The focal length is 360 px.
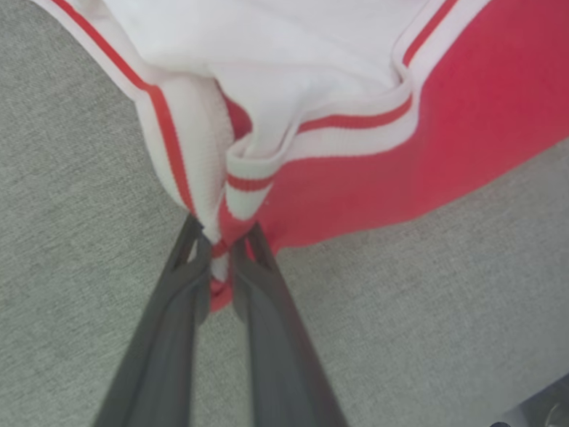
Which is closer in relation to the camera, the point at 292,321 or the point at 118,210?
the point at 292,321

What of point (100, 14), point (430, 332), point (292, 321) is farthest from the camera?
point (430, 332)

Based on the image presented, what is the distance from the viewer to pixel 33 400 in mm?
139

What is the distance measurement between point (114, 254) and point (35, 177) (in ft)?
0.146

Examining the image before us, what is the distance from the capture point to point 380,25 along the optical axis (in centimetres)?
13.5

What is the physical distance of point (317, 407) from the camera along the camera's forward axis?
58 mm

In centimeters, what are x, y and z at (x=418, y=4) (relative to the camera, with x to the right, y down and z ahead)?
(5.0, -7.9, 13.6)

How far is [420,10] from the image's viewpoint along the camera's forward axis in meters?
0.136

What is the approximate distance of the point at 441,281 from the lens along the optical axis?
0.167 m

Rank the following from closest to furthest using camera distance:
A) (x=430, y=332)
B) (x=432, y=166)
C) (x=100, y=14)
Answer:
(x=100, y=14) < (x=432, y=166) < (x=430, y=332)

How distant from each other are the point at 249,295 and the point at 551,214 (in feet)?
0.516

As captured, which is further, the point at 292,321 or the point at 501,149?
the point at 501,149

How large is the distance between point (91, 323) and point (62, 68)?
10.4cm

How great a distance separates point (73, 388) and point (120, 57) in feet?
0.447

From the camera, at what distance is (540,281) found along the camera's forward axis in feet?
0.579

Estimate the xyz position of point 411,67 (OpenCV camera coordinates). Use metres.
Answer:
(0.048, -0.056, 0.139)

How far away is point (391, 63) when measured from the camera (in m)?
0.137

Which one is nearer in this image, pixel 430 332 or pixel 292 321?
pixel 292 321

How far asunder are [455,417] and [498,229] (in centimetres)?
9.3

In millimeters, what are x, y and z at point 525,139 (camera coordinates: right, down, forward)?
(99, -31, 157)

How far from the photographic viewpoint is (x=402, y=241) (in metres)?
0.160

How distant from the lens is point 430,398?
0.180 meters

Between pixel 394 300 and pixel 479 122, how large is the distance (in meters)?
0.081
